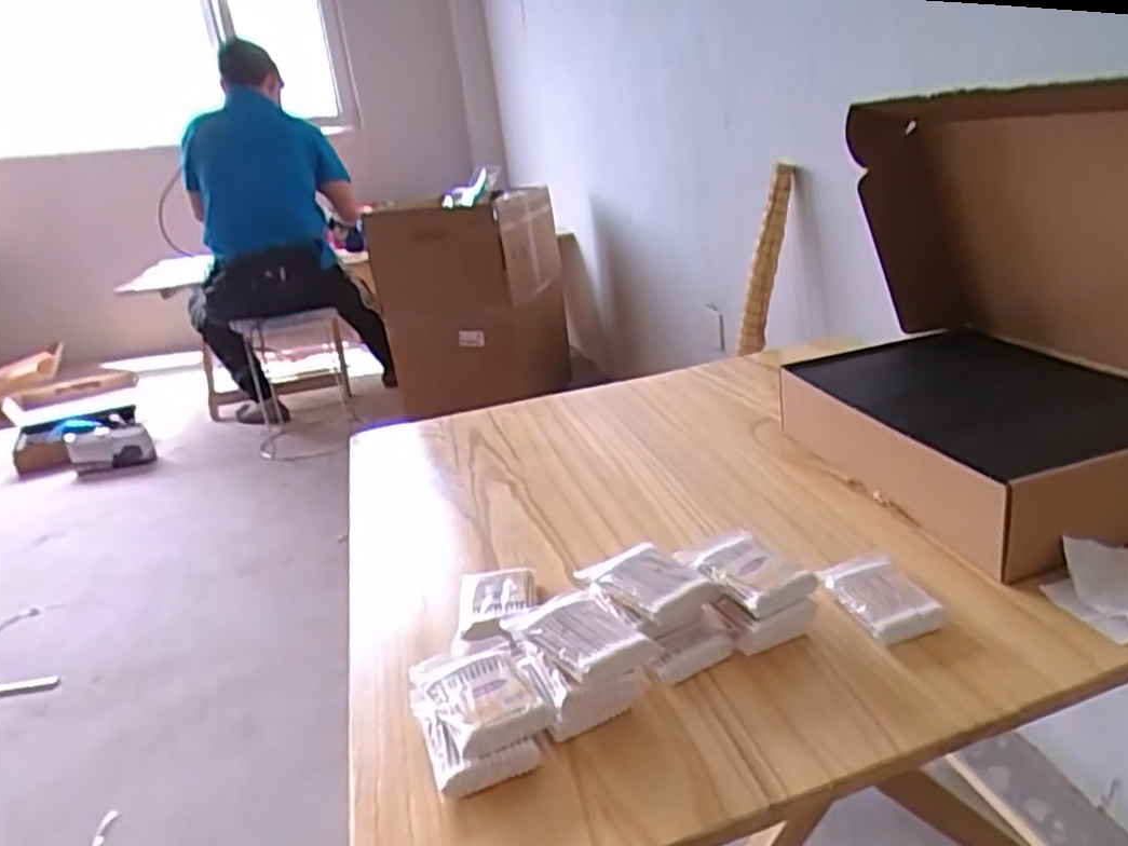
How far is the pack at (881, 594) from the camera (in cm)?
55.8
